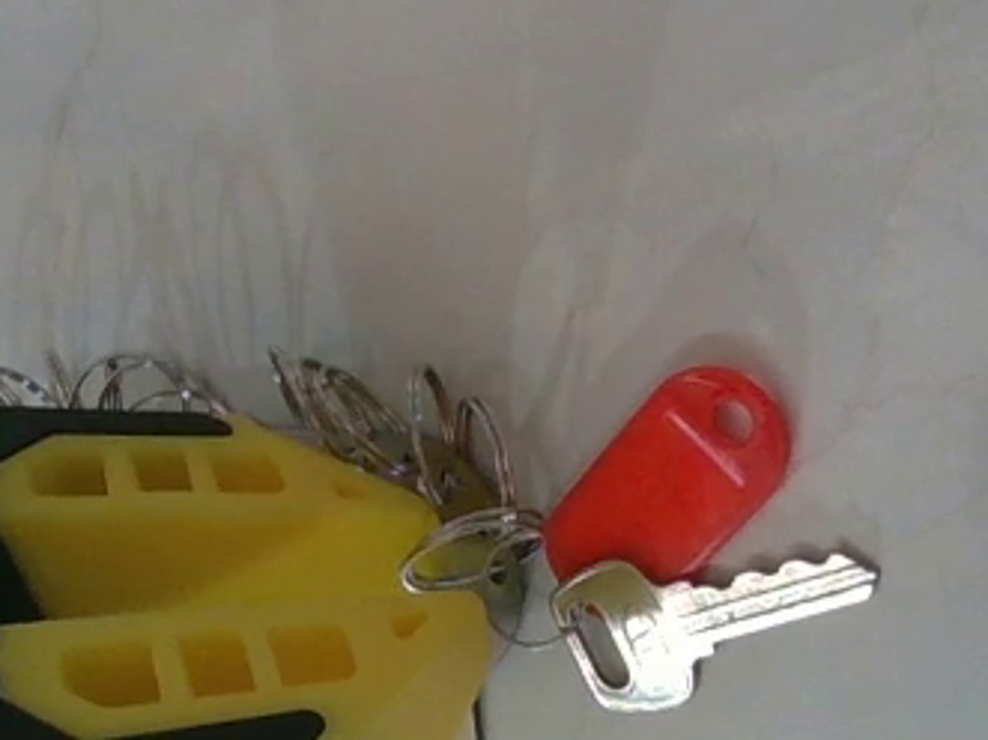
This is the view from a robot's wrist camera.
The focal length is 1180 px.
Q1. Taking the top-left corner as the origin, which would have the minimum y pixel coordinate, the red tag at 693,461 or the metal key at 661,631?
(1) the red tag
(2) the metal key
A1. (1)

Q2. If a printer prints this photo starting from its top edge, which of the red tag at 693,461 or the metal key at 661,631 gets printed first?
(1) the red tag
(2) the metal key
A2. (1)

